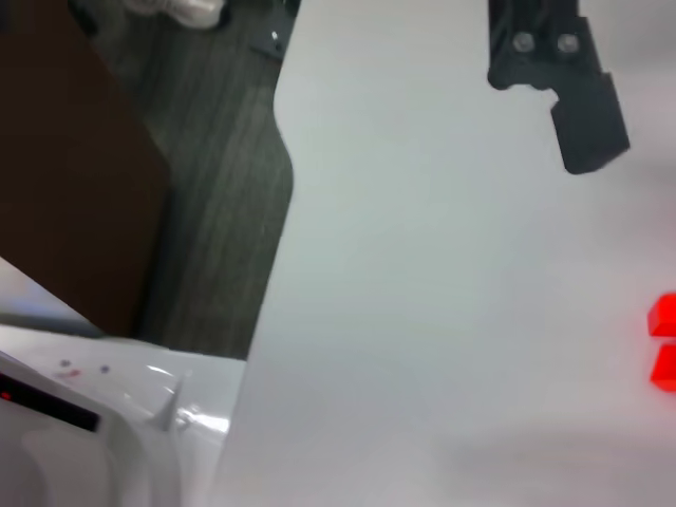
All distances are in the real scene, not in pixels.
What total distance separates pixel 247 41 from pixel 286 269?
114.8 centimetres

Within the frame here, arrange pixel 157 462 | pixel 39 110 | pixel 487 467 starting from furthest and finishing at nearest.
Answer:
pixel 39 110 → pixel 157 462 → pixel 487 467

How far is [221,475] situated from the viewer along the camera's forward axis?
257 millimetres

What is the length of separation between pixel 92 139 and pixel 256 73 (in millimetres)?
442

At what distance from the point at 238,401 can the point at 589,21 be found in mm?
252

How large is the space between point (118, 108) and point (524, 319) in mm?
915

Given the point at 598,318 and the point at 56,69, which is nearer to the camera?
the point at 598,318

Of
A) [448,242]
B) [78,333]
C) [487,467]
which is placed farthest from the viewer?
[78,333]

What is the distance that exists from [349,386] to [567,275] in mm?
103

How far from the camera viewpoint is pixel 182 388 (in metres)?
0.792

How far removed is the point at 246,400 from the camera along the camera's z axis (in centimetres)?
26.8

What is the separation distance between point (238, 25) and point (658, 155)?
121.0cm

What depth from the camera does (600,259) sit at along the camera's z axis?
0.892 ft

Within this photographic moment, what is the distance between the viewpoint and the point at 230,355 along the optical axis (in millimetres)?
1063

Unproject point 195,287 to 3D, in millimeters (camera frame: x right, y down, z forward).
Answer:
(-262, 55, 1130)

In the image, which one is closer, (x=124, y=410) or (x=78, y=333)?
(x=124, y=410)

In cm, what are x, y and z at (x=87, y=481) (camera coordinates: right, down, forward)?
(-26.0, 22.7, 65.2)

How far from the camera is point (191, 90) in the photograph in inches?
51.56

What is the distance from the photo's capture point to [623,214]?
0.914 ft

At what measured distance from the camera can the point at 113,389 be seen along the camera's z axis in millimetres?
801

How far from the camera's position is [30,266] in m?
0.820

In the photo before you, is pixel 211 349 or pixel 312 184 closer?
pixel 312 184

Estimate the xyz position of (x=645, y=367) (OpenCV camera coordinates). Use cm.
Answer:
(11.7, 4.3, 25.1)
